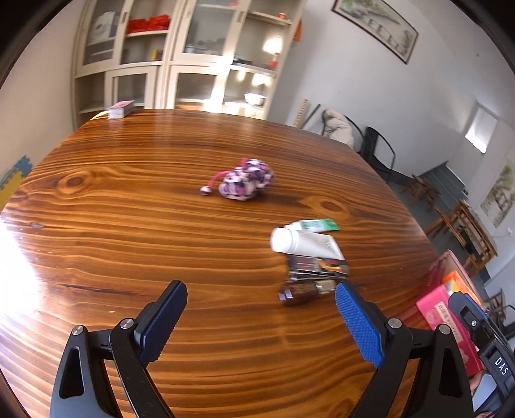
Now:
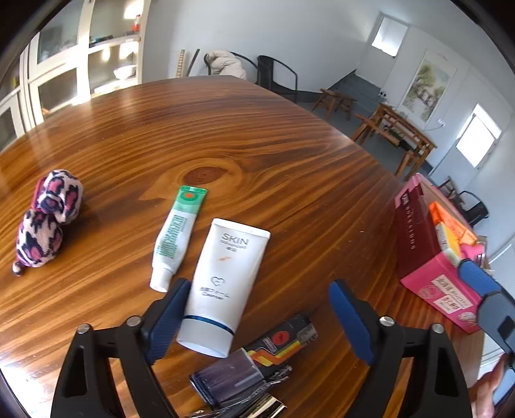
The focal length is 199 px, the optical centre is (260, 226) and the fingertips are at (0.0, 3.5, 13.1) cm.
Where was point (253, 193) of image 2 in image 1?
[352, 225]
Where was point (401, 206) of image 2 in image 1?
[432, 268]
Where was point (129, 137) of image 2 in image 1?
[283, 164]
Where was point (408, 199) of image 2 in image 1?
[438, 264]
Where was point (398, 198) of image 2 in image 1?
[432, 264]
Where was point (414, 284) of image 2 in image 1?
[423, 307]
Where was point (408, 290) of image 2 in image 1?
[419, 311]
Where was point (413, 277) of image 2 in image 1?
[423, 300]
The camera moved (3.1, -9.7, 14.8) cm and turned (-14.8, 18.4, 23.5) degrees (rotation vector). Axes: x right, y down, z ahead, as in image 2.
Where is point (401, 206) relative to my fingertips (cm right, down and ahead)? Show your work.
Same point in image 1: (432, 268)
Lens distortion: too large to triangulate
Estimated depth: about 23.3 cm
Right of the camera: about 20.4 cm
Down from the camera: about -2.9 cm
From the fingertips = (right, down, depth) - fingertips = (20.4, -2.9, 23.3) - (0.0, 3.5, 13.1) = (20.4, -6.4, 10.2) cm
Between the fingers? no
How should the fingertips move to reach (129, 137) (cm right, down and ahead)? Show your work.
Same point in image 1: (283, 164)
Lens distortion: too large to triangulate
Estimated depth: about 20.2 cm
Right of the camera: about -17.5 cm
Down from the camera: about -11.9 cm
From the fingertips = (right, down, depth) - fingertips = (-17.5, -11.9, 20.2) - (0.0, 3.5, 13.1) = (-17.5, -15.4, 7.1) cm
Between the fingers? no
